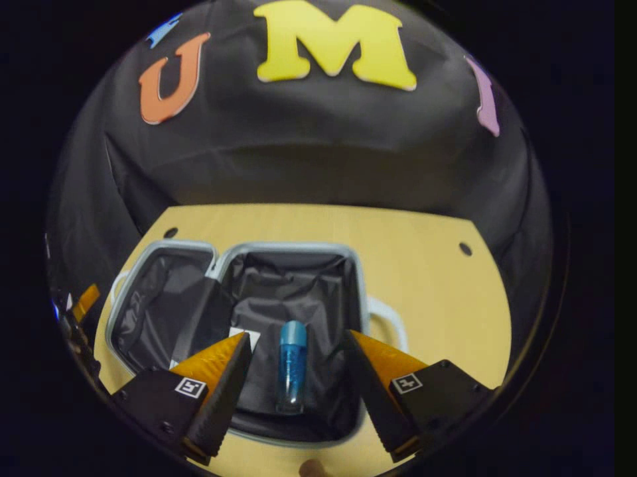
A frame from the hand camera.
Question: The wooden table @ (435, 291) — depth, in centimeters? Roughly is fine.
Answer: I'd estimate 38 cm.

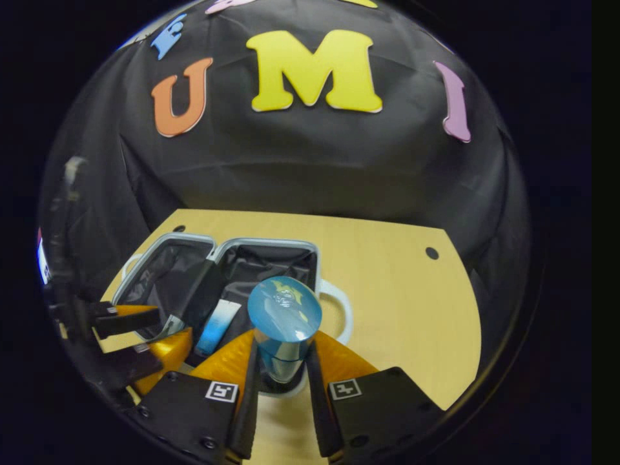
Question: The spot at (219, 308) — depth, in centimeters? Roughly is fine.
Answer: I'd estimate 35 cm.

